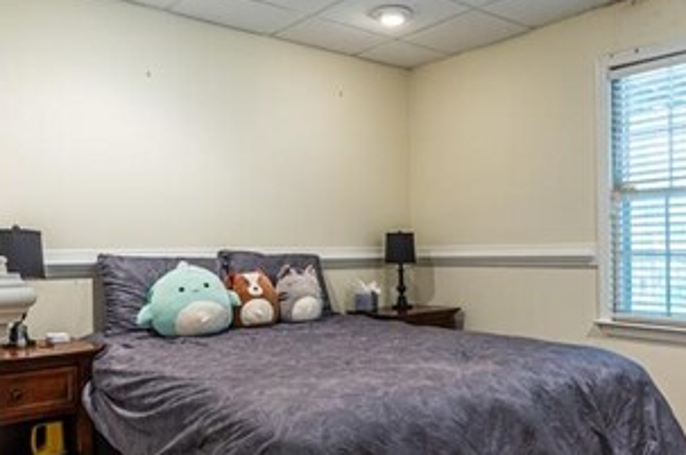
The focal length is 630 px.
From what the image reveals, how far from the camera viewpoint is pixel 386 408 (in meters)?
1.65

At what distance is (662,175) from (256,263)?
2262 mm

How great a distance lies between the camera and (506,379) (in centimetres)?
197

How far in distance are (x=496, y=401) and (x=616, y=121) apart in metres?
2.22

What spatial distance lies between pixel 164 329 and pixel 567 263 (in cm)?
226

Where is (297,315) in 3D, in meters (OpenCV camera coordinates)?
(-0.24, 0.50, 3.45)

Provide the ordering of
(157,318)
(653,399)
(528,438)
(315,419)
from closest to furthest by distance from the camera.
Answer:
(315,419), (528,438), (653,399), (157,318)

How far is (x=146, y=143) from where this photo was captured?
355cm

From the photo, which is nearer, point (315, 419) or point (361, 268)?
point (315, 419)

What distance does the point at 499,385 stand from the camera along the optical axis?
1911 millimetres

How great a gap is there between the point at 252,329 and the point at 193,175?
1.05 meters

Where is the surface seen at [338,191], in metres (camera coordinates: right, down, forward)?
(-0.02, -0.23, 4.33)

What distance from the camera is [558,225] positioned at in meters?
3.66

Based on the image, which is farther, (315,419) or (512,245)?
(512,245)

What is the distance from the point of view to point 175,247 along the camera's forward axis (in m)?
3.62

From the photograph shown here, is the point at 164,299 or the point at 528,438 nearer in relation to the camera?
the point at 528,438

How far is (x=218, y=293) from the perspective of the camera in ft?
10.2

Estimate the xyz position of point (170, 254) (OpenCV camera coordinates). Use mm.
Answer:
(-956, 166, 3582)

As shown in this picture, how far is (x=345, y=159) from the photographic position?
4387 millimetres

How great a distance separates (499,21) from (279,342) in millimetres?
2313

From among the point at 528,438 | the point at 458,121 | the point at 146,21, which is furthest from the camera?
the point at 458,121

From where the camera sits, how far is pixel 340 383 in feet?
6.14

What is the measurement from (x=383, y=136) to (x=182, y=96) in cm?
152
